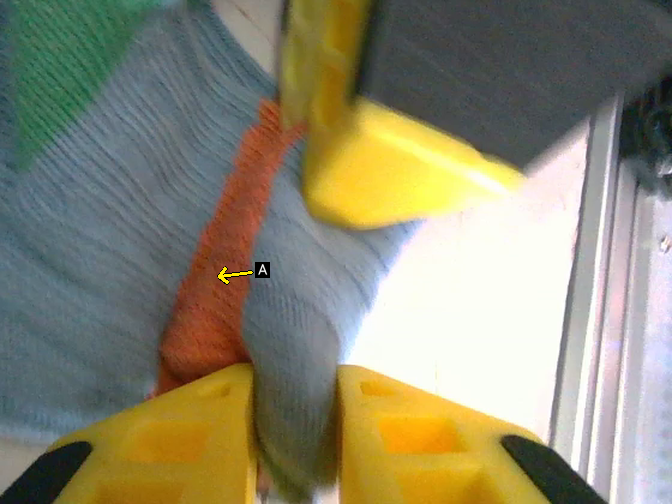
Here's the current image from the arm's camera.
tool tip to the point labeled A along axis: 10 mm
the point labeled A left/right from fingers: left by 15 mm
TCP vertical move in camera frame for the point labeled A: up
